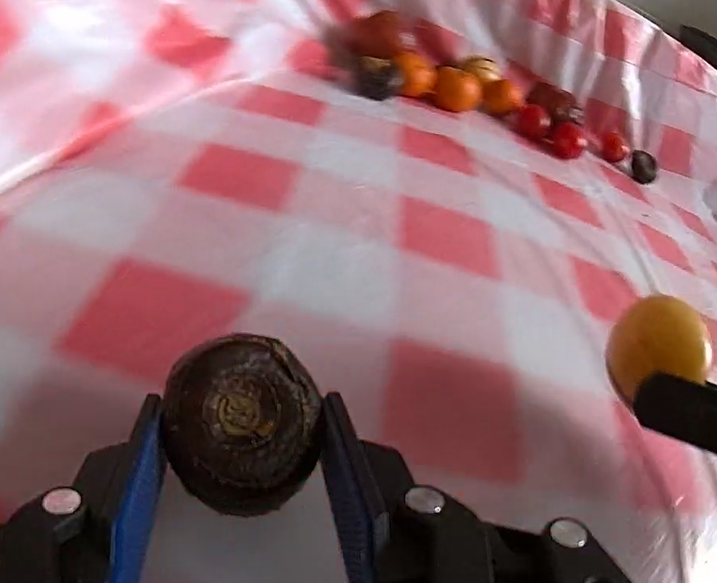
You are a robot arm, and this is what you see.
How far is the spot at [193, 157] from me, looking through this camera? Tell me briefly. It's 9.9 inches away.
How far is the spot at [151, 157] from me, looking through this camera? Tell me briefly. It's 9.5 inches away.
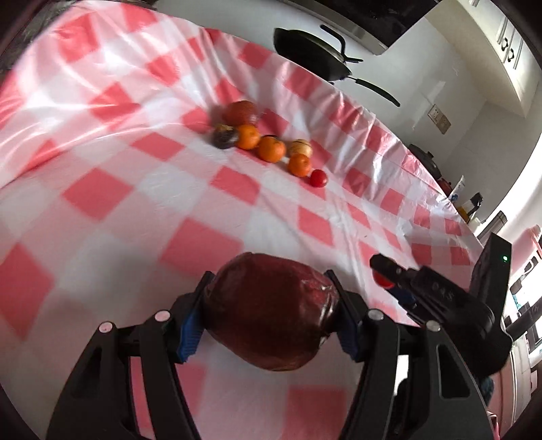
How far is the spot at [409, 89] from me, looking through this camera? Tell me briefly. It's 28.3 inches away.
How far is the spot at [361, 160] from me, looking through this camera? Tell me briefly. It's 16.3 inches away.
